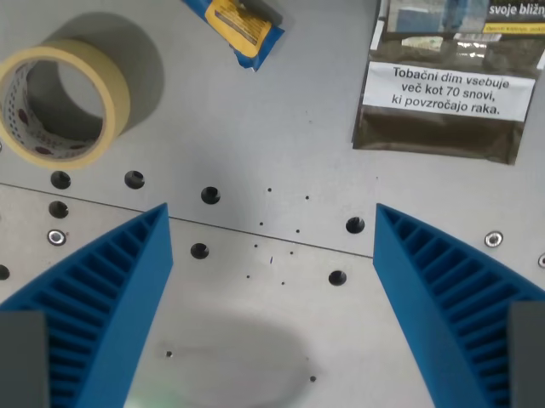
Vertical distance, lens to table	441 mm.
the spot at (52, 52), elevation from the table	50 mm.
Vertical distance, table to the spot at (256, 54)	29 mm.
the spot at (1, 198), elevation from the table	0 mm.
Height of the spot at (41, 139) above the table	24 mm.
